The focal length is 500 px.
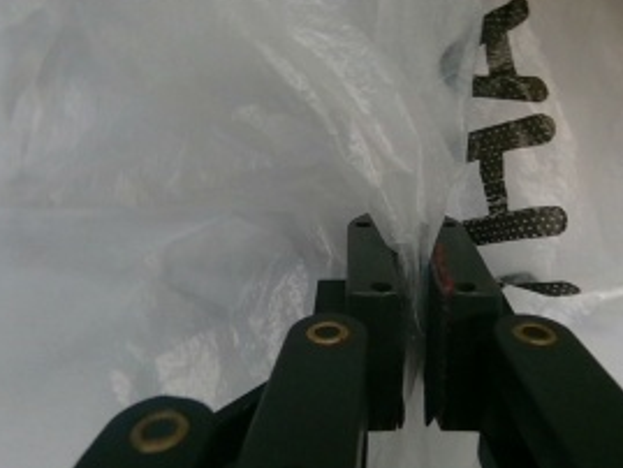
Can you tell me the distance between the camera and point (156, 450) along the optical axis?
0.058 m

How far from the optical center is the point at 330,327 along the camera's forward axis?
78mm

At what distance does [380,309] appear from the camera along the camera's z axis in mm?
81

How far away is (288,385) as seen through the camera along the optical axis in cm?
6.4

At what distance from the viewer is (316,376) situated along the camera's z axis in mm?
66
